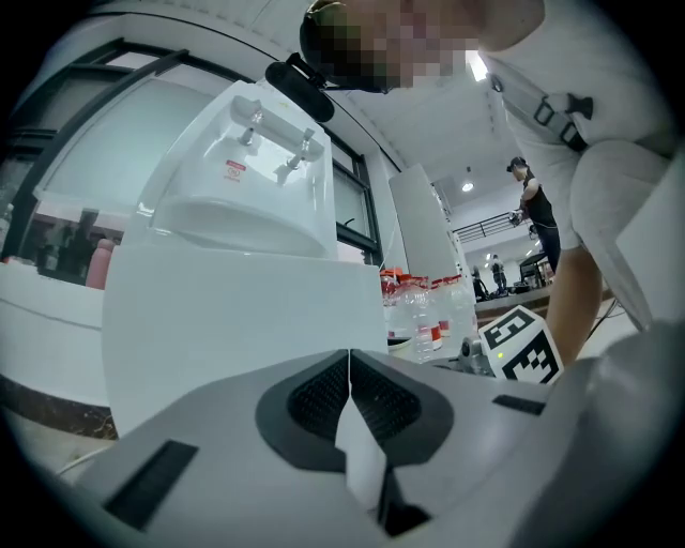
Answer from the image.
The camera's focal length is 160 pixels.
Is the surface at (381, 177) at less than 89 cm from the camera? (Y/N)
N.
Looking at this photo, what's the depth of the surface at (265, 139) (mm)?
Roughly 260 mm.
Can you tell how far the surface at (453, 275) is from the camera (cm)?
Roughly 117.6 cm.
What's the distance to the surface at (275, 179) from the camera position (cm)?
Roughly 26.2 cm.
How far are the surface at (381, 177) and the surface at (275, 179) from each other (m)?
Roughly 1.944 m.
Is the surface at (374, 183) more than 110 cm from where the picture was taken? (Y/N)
Y.
